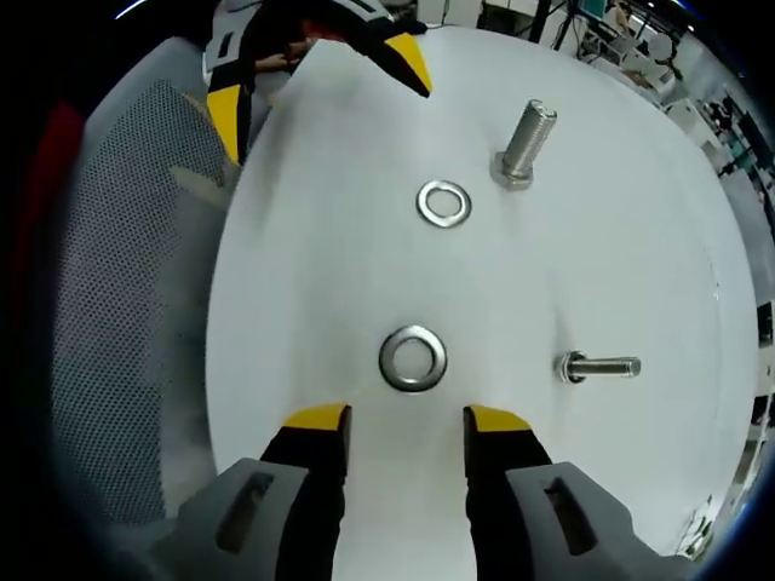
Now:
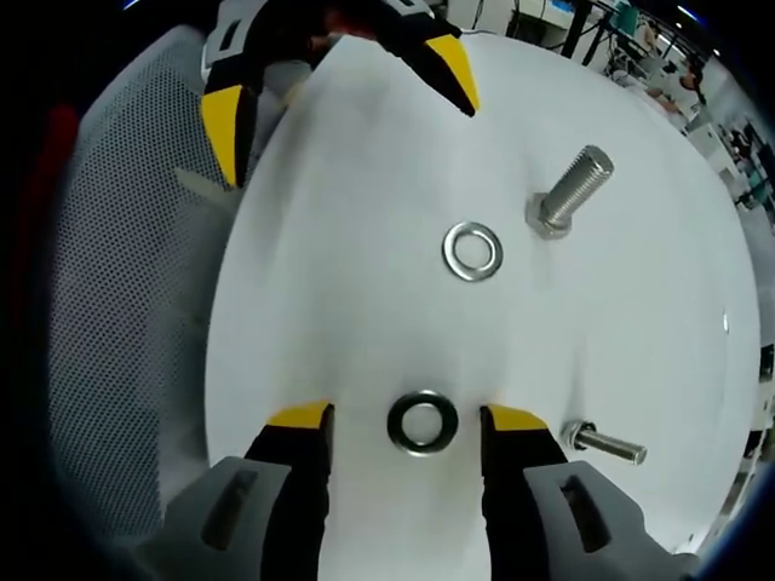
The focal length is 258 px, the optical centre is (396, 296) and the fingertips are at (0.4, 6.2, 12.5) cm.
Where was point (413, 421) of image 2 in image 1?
[403, 357]
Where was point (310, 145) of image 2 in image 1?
[295, 135]
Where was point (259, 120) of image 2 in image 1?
[252, 115]
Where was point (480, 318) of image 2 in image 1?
[456, 260]
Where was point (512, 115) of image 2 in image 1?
[472, 92]
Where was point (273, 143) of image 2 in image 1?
[261, 136]
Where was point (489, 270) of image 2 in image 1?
[461, 218]
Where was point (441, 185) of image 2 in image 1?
[411, 154]
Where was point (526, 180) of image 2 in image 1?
[487, 143]
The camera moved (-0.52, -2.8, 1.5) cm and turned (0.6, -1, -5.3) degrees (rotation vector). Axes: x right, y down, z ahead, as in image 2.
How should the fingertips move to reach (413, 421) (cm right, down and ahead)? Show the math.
In image 1: (403, 357)
Lens distortion: too large to triangulate
Estimated depth: about 12.0 cm
Right of the camera: about 0.9 cm
Down from the camera: about 6.3 cm
From the fingertips = (right, down, depth) - fingertips = (0.9, 6.3, 12.0) - (0.4, 6.2, 12.5) = (0.5, 0.1, -0.5) cm
Would closing now pinch that exact spot? yes
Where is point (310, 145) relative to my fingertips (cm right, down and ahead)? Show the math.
In image 1: (295, 135)
Lens distortion: too large to triangulate
Estimated depth: about 16.4 cm
Right of the camera: about -6.5 cm
Down from the camera: about -11.5 cm
From the fingertips = (right, down, depth) - fingertips = (-6.5, -11.5, 16.4) - (0.4, 6.2, 12.5) = (-6.9, -17.7, 3.9) cm
Would closing now pinch that exact spot? no
